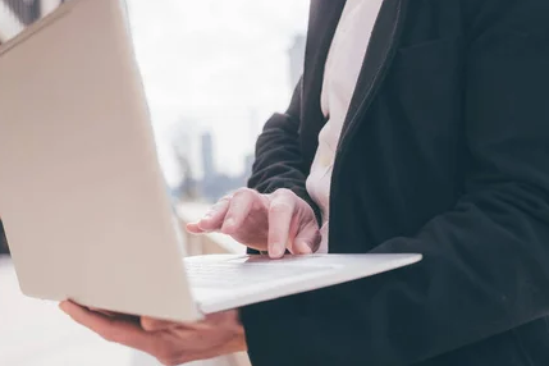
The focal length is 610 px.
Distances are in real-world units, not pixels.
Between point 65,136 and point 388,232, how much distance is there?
368 millimetres

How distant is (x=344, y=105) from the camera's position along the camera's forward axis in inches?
33.0

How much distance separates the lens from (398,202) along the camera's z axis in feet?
2.25

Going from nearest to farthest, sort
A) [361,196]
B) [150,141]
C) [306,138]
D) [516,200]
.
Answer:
[150,141] < [516,200] < [361,196] < [306,138]

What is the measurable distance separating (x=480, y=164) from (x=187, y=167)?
1574 cm

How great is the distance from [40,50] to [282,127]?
0.67 m

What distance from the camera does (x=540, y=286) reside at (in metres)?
0.57

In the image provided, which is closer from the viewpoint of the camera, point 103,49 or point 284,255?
point 103,49

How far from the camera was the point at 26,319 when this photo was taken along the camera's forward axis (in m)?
5.44

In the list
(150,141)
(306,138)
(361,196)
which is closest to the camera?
(150,141)

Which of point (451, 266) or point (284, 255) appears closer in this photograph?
point (451, 266)

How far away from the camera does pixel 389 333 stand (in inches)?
22.6

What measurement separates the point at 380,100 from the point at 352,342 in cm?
27

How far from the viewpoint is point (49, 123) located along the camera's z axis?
56 cm

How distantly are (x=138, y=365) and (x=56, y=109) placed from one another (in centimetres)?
362

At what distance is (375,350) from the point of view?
1.88 ft

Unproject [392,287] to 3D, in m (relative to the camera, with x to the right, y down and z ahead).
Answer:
(0.11, 0.10, 0.58)

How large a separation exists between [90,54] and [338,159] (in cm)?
33

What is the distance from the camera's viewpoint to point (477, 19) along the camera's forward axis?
637 millimetres

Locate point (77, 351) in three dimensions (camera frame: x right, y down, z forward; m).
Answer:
(-1.38, 1.18, 4.29)

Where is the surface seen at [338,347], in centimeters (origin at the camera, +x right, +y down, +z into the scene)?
(6, 15, 57)

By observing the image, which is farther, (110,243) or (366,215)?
(366,215)

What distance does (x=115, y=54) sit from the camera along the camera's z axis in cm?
45
